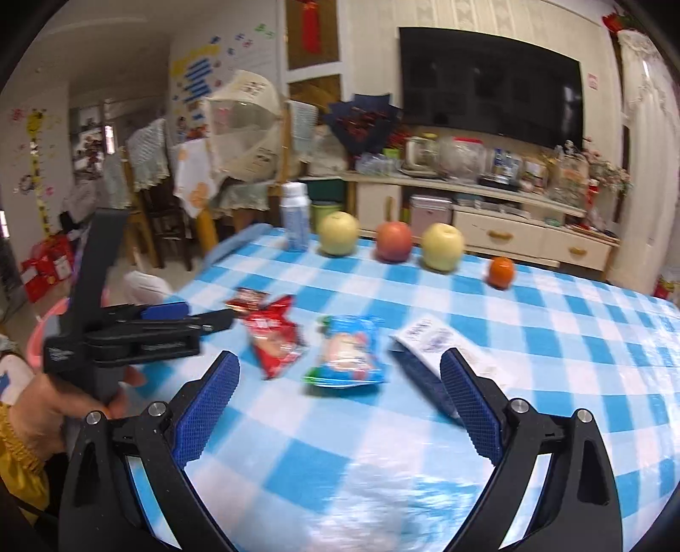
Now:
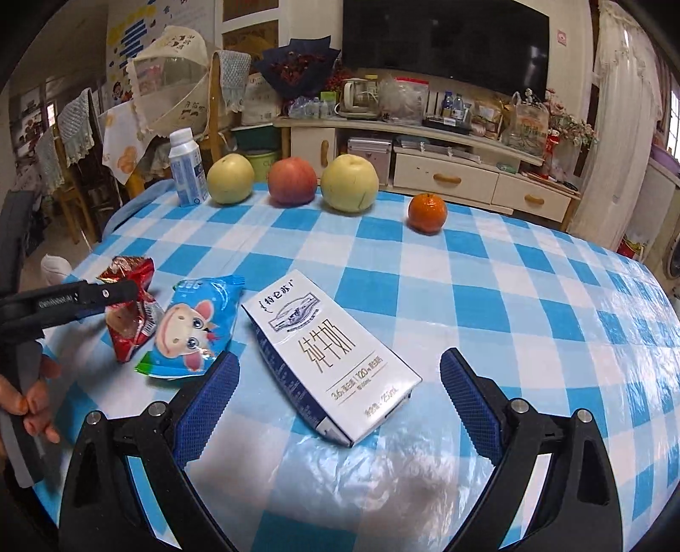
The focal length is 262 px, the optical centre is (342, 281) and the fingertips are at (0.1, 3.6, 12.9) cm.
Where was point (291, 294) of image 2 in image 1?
[431, 329]
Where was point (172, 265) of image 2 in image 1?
[302, 302]
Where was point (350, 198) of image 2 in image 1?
[444, 259]
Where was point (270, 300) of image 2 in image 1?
[415, 333]
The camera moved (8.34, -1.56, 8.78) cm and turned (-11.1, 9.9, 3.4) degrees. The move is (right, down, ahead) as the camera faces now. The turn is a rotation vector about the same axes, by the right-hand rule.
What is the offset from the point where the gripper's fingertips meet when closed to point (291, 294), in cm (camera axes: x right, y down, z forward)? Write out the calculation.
Match in image 1: (431, 329)
Lens distortion: too large to triangulate
Depth: about 19.1 cm
Right of the camera = (x - centre x) * depth / focal length = (291 - 342) * 19.1 / 262 = -3.7 cm
Down from the camera = (y - centre y) * depth / focal length = (294 - 281) * 19.1 / 262 = 0.9 cm
From the fingertips = (right, down, depth) - fingertips = (-3.7, 0.9, 19.1) - (0.1, 3.6, 12.9) = (-3.8, -2.7, 6.2) cm
Between the fingers? no
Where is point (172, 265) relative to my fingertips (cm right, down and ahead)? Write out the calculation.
Match in image 1: (302, 302)
Lens distortion: too large to triangulate
Depth: about 26.7 cm
Right of the camera: about -20.4 cm
Down from the camera: about -1.9 cm
From the fingertips = (right, down, depth) - fingertips = (-20.4, -1.9, 26.7) - (0.1, 3.6, 12.9) = (-20.5, -5.5, 13.8) cm
Between the fingers? no
